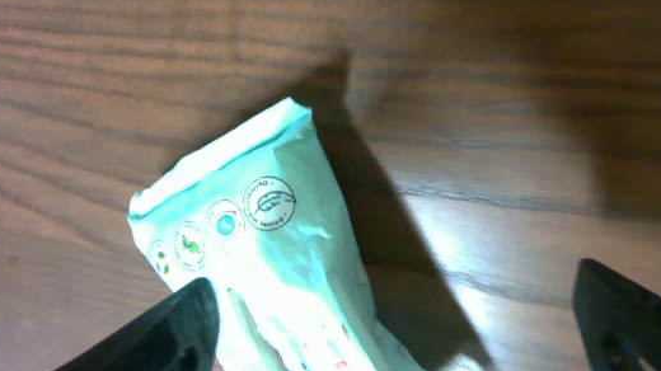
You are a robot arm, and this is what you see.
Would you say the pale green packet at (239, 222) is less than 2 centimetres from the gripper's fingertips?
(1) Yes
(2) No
(2) No
